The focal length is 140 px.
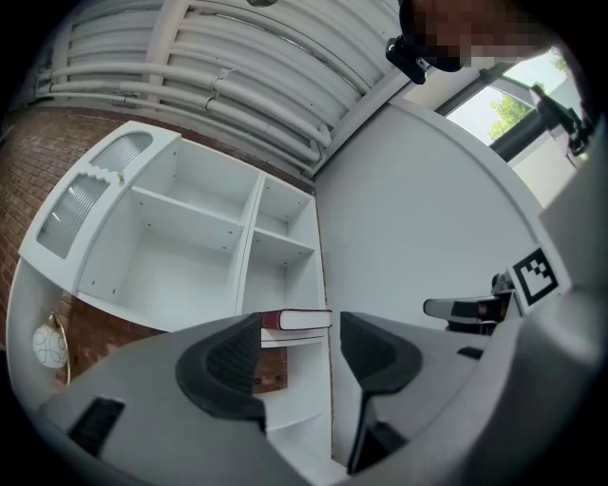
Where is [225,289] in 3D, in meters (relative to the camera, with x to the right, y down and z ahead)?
(-0.280, 0.170, 0.464)

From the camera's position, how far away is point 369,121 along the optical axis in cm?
105.0

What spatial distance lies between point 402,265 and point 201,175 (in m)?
1.040

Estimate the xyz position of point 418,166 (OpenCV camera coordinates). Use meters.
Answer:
(0.636, -0.424, 0.615)

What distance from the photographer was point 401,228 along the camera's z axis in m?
0.639

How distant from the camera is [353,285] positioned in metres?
0.777

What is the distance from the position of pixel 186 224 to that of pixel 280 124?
3.769 feet

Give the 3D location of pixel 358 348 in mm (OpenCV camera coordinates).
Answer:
(32, 61, 69)

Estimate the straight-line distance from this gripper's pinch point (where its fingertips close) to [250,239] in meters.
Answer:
0.369

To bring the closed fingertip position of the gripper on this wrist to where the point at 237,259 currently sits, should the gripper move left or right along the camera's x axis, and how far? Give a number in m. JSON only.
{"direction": "left", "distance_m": 0.199}

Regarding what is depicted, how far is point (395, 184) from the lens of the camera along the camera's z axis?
721 mm

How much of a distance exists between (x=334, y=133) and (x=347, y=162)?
0.369 m

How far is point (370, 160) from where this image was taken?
0.925 meters

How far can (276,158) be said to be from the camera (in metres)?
1.234

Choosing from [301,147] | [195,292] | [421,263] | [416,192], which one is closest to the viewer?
[195,292]

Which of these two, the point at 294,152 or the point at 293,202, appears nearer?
the point at 293,202

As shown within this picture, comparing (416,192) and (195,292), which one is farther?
(416,192)

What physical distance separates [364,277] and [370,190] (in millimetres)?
564

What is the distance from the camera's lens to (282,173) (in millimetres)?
1264

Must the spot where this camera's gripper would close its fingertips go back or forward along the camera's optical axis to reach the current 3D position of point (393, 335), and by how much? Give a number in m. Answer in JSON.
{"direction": "back", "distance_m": 0.059}

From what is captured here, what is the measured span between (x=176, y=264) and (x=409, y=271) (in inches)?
38.55

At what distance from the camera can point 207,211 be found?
0.380 m

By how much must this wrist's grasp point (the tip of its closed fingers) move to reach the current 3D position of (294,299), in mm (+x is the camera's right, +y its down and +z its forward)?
(-51, 198, 497)

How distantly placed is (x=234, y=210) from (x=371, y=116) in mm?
1494

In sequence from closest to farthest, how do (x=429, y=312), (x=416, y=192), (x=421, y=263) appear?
1. (x=429, y=312)
2. (x=421, y=263)
3. (x=416, y=192)

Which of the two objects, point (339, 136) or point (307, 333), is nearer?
point (307, 333)

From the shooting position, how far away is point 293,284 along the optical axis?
2.127ft
